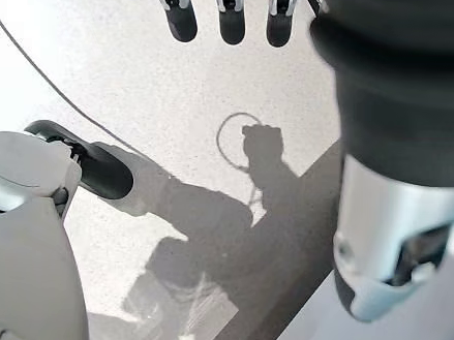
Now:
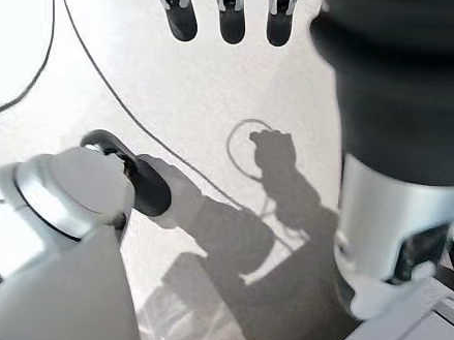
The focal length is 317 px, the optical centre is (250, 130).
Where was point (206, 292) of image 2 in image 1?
[185, 265]
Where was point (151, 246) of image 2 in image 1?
[122, 230]
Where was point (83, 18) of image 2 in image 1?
[4, 7]
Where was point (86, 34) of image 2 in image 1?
[11, 24]
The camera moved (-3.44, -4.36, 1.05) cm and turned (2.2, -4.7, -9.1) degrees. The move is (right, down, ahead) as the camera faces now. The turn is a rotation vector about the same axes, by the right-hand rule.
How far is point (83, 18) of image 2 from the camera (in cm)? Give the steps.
Match in image 1: (4, 7)
Lens distortion: too large to triangulate
Estimated depth ≈ 57.9 cm
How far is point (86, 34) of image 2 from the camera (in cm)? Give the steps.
Match in image 1: (11, 24)
Lens distortion: too large to triangulate
Estimated depth ≈ 58.1 cm
